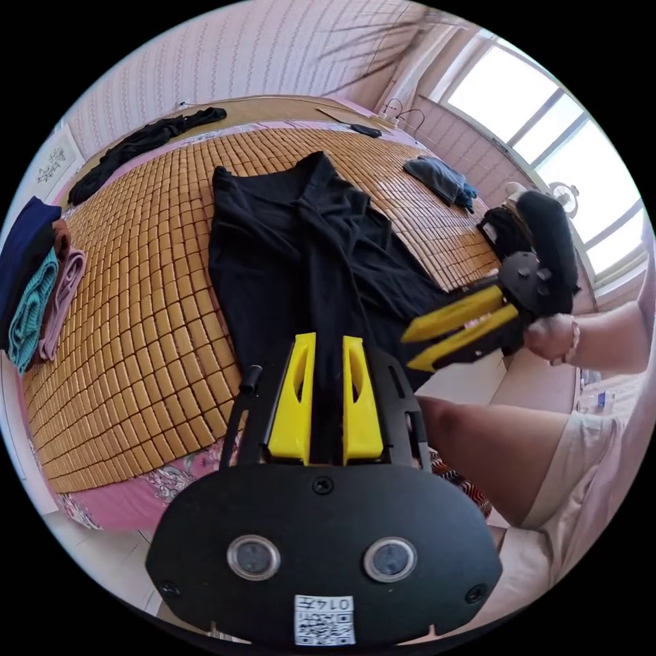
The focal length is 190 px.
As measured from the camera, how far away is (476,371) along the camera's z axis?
1.368m

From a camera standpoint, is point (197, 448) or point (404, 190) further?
point (404, 190)

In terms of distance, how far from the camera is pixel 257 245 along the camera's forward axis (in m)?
0.335

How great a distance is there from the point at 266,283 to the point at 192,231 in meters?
0.243

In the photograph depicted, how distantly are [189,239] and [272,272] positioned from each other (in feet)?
0.739

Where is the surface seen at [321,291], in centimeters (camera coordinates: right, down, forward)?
(-1.6, -7.9, 35.0)

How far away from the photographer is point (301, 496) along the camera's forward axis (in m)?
0.043

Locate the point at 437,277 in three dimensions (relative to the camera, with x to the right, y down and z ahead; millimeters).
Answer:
(307, -163, 489)

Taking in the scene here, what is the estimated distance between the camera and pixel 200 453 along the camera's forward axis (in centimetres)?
24.1

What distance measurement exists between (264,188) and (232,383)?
1.651ft

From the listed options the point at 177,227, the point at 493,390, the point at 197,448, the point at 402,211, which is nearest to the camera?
the point at 197,448

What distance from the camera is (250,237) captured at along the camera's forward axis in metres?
0.328

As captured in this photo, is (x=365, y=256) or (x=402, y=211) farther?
(x=402, y=211)

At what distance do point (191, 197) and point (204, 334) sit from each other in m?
0.411

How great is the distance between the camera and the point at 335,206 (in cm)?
39.5

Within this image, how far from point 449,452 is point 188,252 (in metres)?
0.820

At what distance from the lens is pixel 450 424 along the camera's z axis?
45.8 centimetres

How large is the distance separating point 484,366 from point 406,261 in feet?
5.296

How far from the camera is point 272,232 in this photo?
13.15 inches

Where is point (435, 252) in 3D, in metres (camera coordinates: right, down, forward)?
(0.331, -0.257, 0.522)

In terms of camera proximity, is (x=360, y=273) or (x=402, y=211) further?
(x=402, y=211)

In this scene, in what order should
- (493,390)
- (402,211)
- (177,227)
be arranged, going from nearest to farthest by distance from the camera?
1. (177,227)
2. (402,211)
3. (493,390)

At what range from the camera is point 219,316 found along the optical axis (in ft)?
1.011
